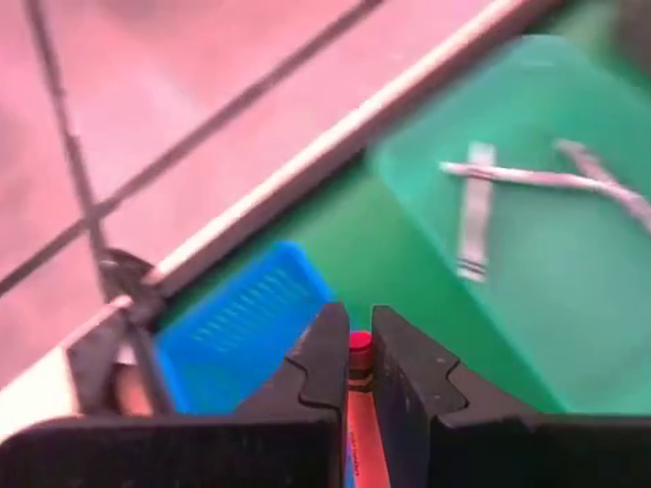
**Estimate, in the real 3D scene, the distance from the blue bin seen at <238, 327> to the surface at <650, 256>. Give it in cm.**
25.4 centimeters.

**I need the actual distance from the surface at <437, 259> to the surface at <293, 224>, not the on-screen one. Give it in cm.**
11.5 centimeters.

**Estimate the distance between the camera and the surface at <650, 256>. Give it in cm.**
25.0 centimeters.

**Which is nearer to us in this shot, the blue bin seen at <238, 327> or the surface at <293, 224>?**
The blue bin seen at <238, 327>.

